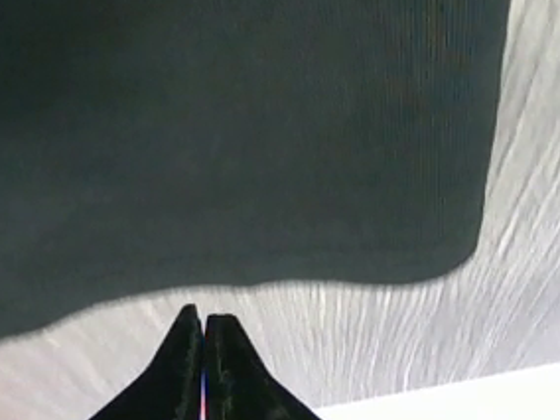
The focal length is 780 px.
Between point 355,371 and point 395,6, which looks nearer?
point 395,6

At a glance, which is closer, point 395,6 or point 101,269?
point 395,6

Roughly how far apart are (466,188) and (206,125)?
6.9 cm

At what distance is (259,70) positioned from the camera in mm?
132

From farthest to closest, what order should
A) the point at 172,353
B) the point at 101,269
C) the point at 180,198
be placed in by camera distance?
the point at 101,269, the point at 180,198, the point at 172,353

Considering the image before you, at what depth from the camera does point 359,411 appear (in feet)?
1.448

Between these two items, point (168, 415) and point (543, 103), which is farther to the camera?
point (543, 103)

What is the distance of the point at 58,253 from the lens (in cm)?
18.2

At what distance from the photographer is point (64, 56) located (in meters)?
0.119

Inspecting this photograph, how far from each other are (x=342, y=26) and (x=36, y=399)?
0.798 ft

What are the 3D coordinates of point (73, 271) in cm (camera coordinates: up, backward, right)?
(-1.6, -19.4, -5.3)

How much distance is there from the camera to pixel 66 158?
141mm

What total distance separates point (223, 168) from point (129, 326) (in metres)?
0.115

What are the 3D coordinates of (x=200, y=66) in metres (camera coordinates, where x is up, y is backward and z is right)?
(0.024, -0.128, -0.013)

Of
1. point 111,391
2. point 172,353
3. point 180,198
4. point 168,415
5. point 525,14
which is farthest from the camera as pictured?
point 111,391

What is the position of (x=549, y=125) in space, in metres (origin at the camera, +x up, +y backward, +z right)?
(0.020, -0.183, 0.062)

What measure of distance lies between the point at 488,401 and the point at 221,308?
0.248 m

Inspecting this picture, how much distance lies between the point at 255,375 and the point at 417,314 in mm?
205

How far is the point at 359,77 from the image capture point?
139 mm

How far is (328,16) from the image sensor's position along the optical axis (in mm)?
124

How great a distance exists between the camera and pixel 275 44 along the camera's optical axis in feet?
0.416

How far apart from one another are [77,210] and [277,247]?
54 mm

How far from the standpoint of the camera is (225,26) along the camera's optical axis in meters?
0.121
